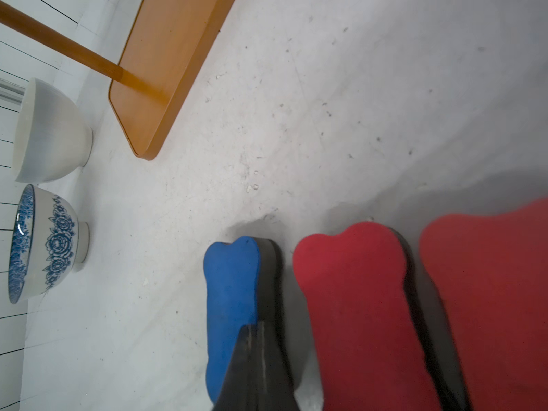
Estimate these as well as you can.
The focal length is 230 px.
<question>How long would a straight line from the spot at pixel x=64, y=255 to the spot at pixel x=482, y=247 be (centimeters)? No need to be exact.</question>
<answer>32 centimeters</answer>
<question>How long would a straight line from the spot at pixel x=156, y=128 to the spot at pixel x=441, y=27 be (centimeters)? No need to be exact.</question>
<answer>18 centimeters</answer>
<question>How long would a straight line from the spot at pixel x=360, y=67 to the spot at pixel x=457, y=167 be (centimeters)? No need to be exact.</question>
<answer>6 centimeters</answer>
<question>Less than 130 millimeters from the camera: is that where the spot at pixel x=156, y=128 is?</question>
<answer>no</answer>
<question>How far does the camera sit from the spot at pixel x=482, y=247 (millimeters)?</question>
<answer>65 millimeters</answer>
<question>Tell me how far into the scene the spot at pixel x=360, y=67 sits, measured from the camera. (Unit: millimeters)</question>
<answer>107 millimeters</answer>
